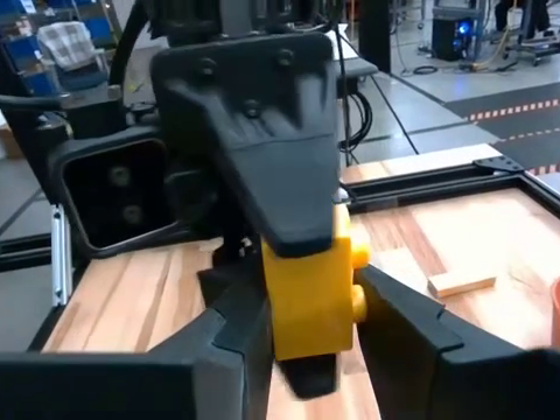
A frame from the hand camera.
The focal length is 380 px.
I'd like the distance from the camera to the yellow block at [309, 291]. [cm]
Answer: around 8.8 cm
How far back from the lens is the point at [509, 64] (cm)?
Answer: around 402.5 cm
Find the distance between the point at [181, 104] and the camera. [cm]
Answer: around 11.6 cm
